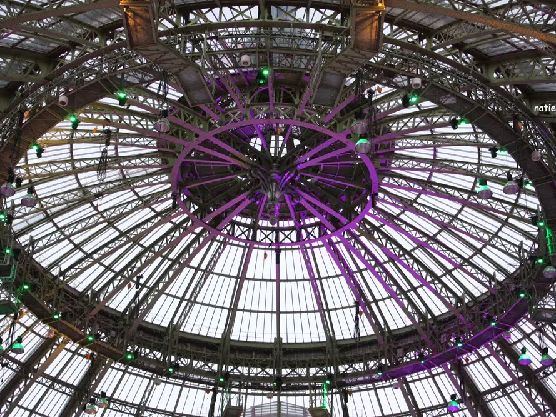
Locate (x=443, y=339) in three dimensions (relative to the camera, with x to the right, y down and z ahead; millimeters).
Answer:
(10234, 8102, 39529)

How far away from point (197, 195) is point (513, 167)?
54.0ft

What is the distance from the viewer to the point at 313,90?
80.8 feet

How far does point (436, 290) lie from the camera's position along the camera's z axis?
37.0 metres

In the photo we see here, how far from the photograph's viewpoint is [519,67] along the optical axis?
2544 cm

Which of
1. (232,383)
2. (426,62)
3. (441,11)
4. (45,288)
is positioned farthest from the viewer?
(232,383)

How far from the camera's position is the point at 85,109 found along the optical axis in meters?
27.8

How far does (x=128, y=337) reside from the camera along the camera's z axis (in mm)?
40467

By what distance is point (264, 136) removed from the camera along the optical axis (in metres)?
31.2

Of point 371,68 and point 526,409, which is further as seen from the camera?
point 526,409

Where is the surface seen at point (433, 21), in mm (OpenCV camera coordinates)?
(5975, -7204, 24572)

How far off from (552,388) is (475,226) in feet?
46.9

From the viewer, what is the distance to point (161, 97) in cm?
2733

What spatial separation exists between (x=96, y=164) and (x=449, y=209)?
64.7ft

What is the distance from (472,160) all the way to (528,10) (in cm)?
1106

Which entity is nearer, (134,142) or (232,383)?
(134,142)

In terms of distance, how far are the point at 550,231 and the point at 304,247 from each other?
1390cm

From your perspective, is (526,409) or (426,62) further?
(526,409)

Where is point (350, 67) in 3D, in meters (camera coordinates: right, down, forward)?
(2.58, -5.02, 22.67)

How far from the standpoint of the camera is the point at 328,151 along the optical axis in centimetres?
3233

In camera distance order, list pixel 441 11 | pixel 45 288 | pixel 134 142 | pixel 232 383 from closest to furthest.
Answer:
pixel 441 11 → pixel 134 142 → pixel 45 288 → pixel 232 383

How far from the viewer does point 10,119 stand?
2701cm

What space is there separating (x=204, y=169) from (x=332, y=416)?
18.8 m
